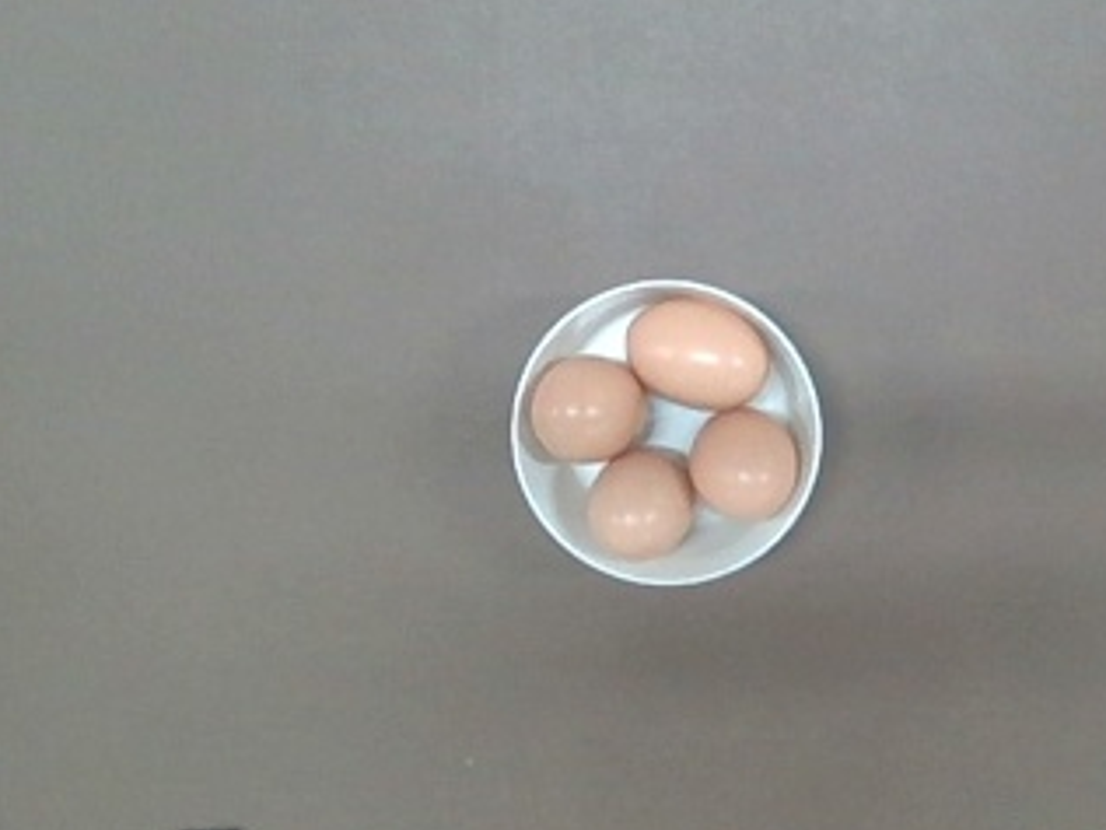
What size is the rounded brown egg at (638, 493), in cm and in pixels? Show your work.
Physical size ≈ 4.1 cm
Edge pixels: (638, 453), (638, 558)
Size in pixels = 558 - 453 = 105 px
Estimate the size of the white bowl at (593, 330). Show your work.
Physical size ≈ 12.1 cm
Edge pixels: (512, 432), (820, 432)
Size in pixels = 820 - 512 = 308 px
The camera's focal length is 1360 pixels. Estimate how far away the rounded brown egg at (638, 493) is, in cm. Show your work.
Depth = focal length × physical size / size in pixels = 1360 × 4.1 / 105 = 53.1 cm
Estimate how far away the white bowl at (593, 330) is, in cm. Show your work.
Depth = focal length × physical size / size in pixels = 1360 × 12.1 / 308 = 53.4 cm
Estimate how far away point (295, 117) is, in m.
0.553
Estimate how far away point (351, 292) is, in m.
0.563
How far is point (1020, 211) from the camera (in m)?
0.554
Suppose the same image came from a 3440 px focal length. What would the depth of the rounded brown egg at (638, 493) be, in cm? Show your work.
Depth = focal length × physical size / size in pixels = 3440 × 4.1 / 105 = 134.3 cm
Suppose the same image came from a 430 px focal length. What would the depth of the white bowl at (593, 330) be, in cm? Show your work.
Depth = focal length × physical size / size in pixels = 430 × 12.1 / 308 = 16.9 cm
